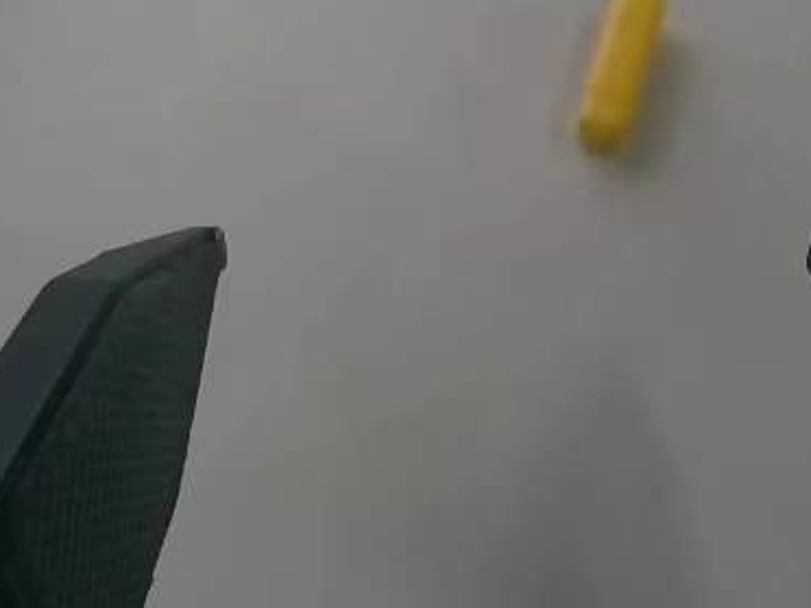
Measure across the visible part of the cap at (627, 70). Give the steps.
Physical size ≈ 1.2 cm
Edges: (589, 61), (651, 76)
Size in pixels = √((651 − 589)² + (76 − 61)²) = 64 px
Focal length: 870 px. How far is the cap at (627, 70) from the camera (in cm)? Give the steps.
Depth = focal length × physical size ÷ size in pixels = 870 × 1.2 ÷ 64 = 16.3 cm
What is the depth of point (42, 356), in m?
0.065
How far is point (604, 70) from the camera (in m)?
0.163
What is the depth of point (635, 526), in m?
0.123
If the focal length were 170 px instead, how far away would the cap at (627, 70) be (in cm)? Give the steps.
Depth = focal length × physical size ÷ size in pixels = 170 × 1.2 ÷ 64 = 3.2 cm
